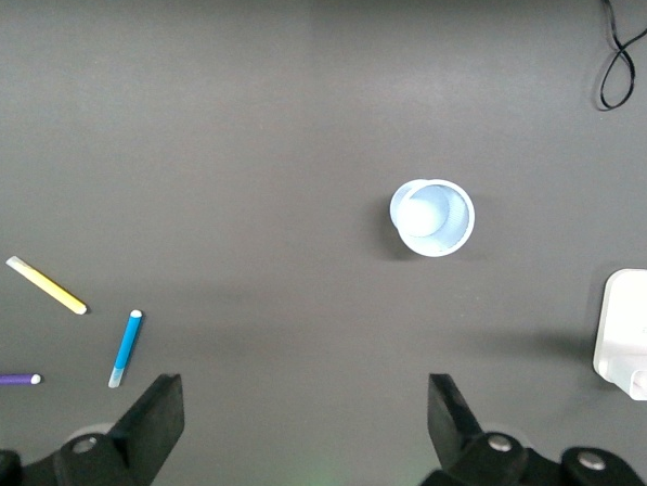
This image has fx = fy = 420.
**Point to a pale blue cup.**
(x=432, y=218)

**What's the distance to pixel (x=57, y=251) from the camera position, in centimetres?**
61.9 cm

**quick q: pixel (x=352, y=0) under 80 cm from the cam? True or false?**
true

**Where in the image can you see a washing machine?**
no washing machine in view

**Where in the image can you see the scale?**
scale not found

